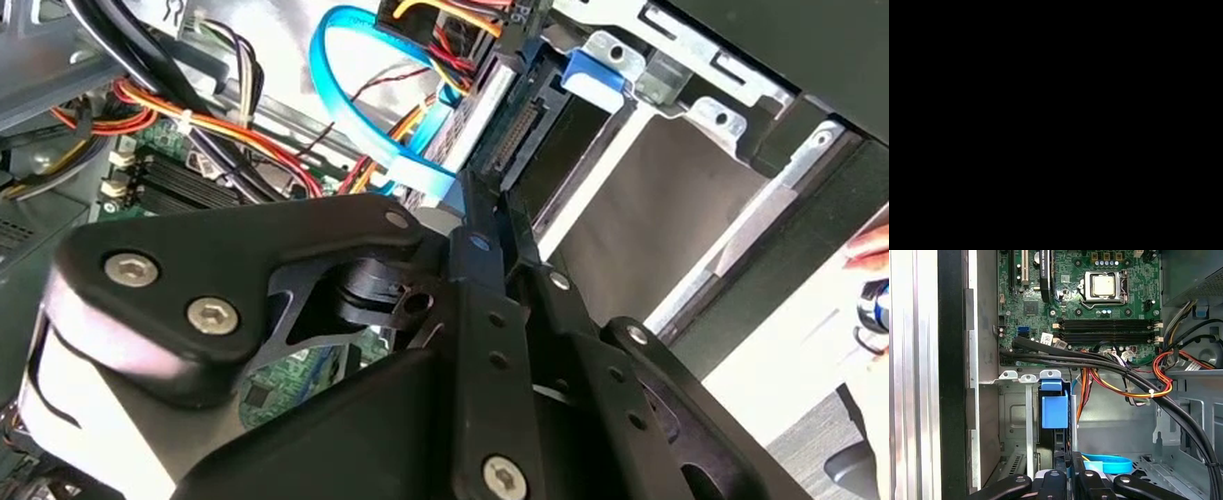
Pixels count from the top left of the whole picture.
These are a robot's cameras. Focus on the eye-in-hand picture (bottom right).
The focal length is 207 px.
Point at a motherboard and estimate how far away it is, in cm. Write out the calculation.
Position in the image: (1098, 301)
Edges: (998, 307), (1159, 307)
Size in pixels = 1159 - 998 = 161 px
Real size ≈ 24.5 cm
Depth = focal length * real size / size in pixels = 207 * 24.5 / 161 = 31.5 cm
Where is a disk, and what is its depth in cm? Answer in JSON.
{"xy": [1056, 412], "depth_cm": 16.8}
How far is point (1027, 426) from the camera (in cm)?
17.1
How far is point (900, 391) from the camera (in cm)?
31.9
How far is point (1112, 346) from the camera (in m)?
0.303
